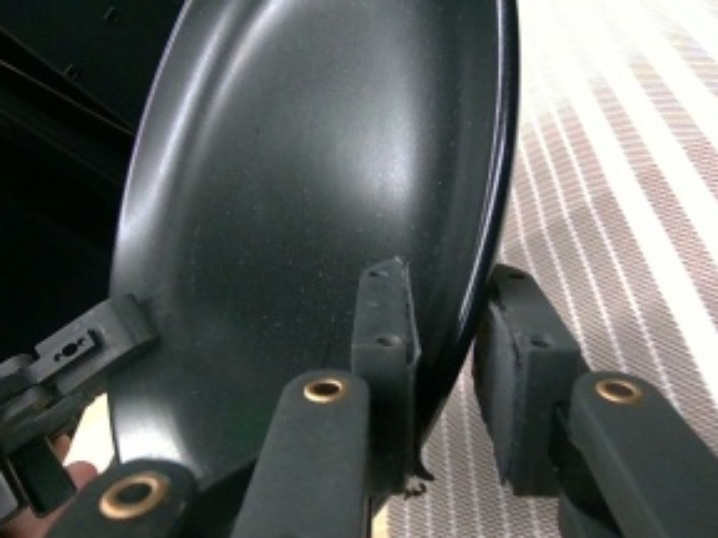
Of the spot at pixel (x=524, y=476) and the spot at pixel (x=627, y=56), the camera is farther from the spot at pixel (x=627, y=56).
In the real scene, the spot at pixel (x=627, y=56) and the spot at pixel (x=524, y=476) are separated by 29.7 centimetres, point to point.
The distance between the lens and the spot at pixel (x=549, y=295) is 25.3 centimetres.
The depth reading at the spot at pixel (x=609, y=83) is 29.6 centimetres.
